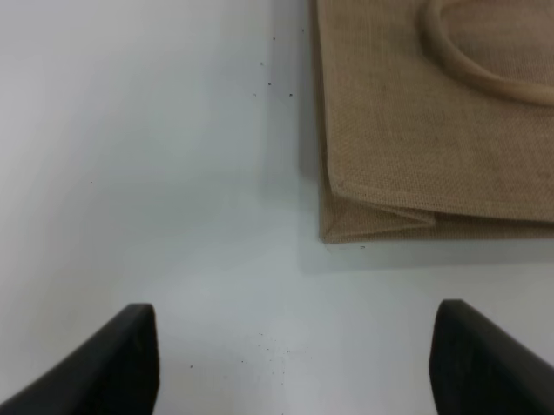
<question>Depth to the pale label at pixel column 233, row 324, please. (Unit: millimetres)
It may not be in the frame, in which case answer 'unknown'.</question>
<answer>unknown</answer>
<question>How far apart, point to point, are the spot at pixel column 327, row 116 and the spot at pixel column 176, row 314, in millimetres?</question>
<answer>173</answer>
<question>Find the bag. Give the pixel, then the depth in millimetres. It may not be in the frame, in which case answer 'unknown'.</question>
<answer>column 415, row 147, 381 millimeters</answer>
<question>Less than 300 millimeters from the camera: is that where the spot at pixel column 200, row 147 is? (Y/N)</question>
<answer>N.</answer>
